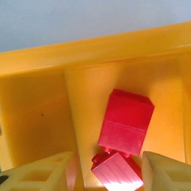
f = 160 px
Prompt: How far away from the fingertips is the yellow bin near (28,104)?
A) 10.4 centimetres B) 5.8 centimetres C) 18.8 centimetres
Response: B

